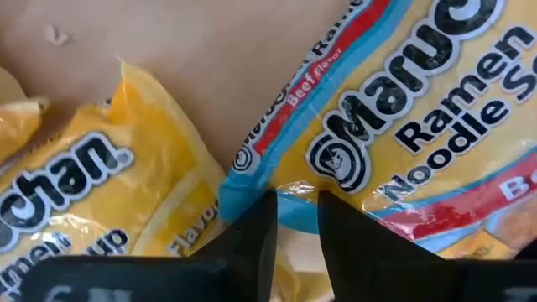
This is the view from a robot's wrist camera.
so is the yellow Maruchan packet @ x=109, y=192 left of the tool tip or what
Yes.

